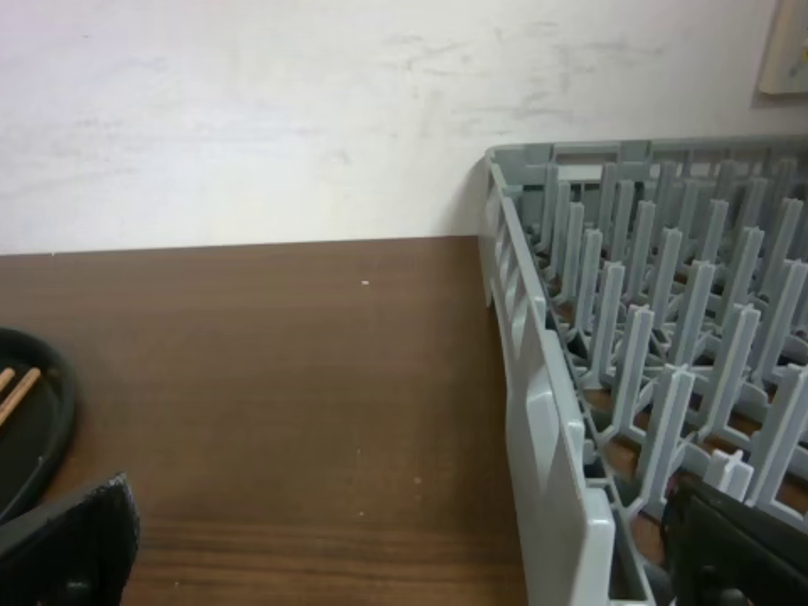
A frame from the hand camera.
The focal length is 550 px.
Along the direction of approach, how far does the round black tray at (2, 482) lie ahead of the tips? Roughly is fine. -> Still 18 centimeters.
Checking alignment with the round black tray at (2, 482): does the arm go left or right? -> It's left for the round black tray at (2, 482).
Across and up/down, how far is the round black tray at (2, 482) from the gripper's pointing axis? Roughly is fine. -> Move the gripper 24 centimeters left and 17 centimeters down.
